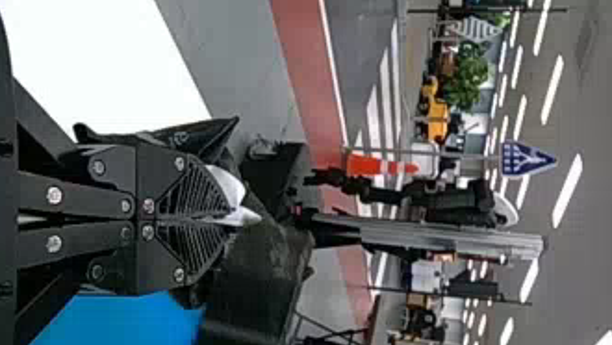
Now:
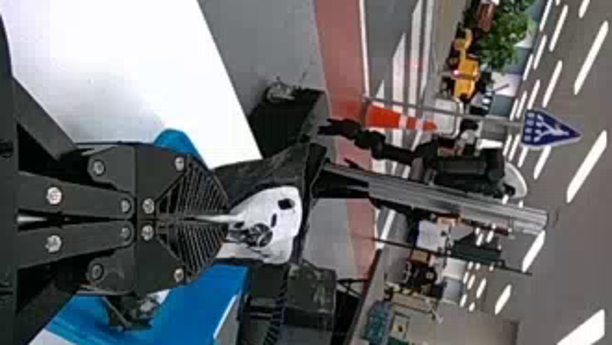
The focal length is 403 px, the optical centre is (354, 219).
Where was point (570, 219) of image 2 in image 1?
[561, 243]
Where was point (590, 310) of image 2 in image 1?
[598, 333]
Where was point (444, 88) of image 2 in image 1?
[418, 132]
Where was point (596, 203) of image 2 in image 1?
[583, 224]
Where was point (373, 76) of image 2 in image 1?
[350, 127]
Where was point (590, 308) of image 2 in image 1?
[598, 331]
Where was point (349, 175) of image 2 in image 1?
[339, 222]
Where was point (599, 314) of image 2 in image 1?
[608, 335]
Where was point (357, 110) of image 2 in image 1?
[338, 160]
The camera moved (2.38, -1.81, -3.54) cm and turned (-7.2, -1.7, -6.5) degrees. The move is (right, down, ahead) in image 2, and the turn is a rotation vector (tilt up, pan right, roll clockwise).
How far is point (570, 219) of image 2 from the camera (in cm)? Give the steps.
In image 1: (561, 243)
Lens distortion: small
Corrected for the turn = (561, 243) rotated by (7.2, 1.7, 6.5) degrees = (574, 217)
Shift in x = 574 − 570 = 4 px, too small to triangulate
Depth ≈ 559.6 cm
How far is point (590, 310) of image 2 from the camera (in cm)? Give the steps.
In image 1: (598, 333)
Lens distortion: small
Corrected for the turn = (598, 333) rotated by (7.2, 1.7, 6.5) degrees = (595, 308)
Shift in x = 595 − 590 = 5 px, too small to triangulate
Depth ≈ 413.2 cm
